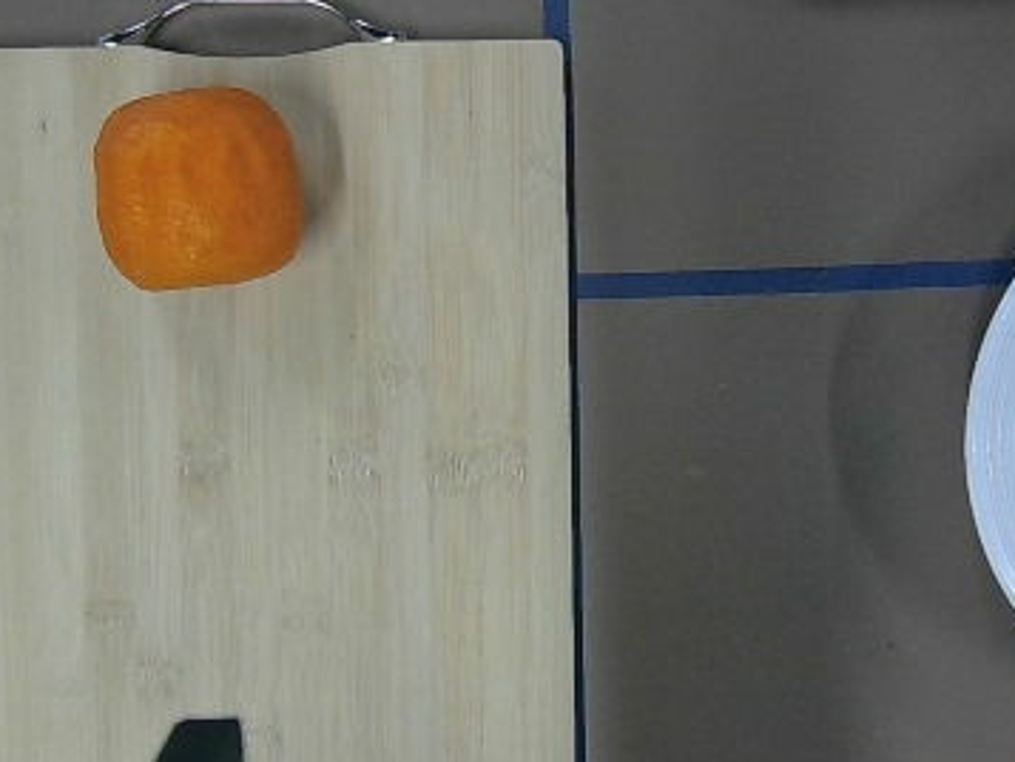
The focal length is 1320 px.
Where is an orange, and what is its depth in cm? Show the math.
Position in the image: (197, 191)
Edges: (98, 196), (302, 178)
Size in pixels = sqrt((302 - 98)^2 + (196 - 178)^2) = 205 px
Real size ≈ 6.8 cm
Distance from the camera = focal length * real size / size in pixels = 1320 * 6.8 / 205 = 43.8 cm
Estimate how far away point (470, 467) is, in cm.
50.8
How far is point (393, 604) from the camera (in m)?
0.511
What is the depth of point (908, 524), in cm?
52.1
